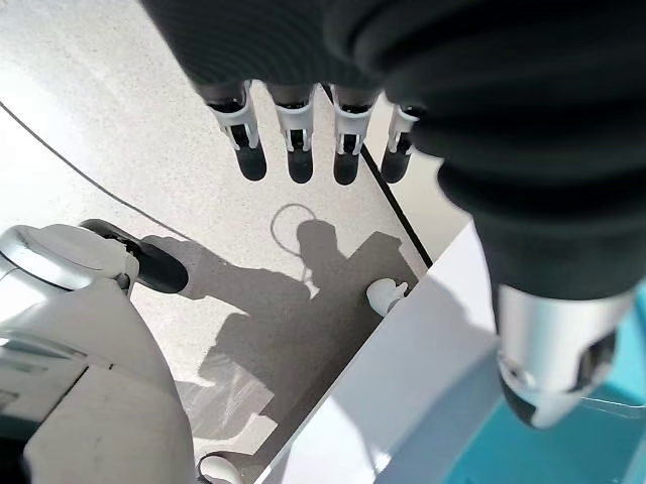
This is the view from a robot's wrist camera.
Work out how far the spot at pixel (x=45, y=209) is from the camera's viewpoint. Use a full sentence.
=> From where the picture was taken, the spot at pixel (x=45, y=209) is about 53.8 centimetres away.
Which lies at the greater depth: the spot at pixel (x=126, y=171) or the spot at pixel (x=374, y=120)? Use a full sentence.
=> Checking the spot at pixel (x=126, y=171) against the spot at pixel (x=374, y=120), the farther from the camera turns out to be the spot at pixel (x=374, y=120).
Ranking the spot at pixel (x=369, y=270) and the spot at pixel (x=42, y=47) by distance from the camera, which comes out farther? Use a full sentence.
=> When the spot at pixel (x=369, y=270) and the spot at pixel (x=42, y=47) are compared by camera distance, the farther is the spot at pixel (x=369, y=270).
what is distance of the spot at pixel (x=268, y=255) to the camera
Use a full sentence.
=> In camera coordinates, the spot at pixel (x=268, y=255) has a depth of 71.7 centimetres.
Camera-to-spot at pixel (x=273, y=303) range? Use a full sentence.
=> Relative to the camera, the spot at pixel (x=273, y=303) sits at a depth of 73.7 centimetres.
Judging from the image, how far is the spot at pixel (x=268, y=255) from the spot at pixel (x=126, y=171)? Use a full sentence.
=> The 3D distance between the spot at pixel (x=268, y=255) and the spot at pixel (x=126, y=171) comes to 31.4 centimetres.
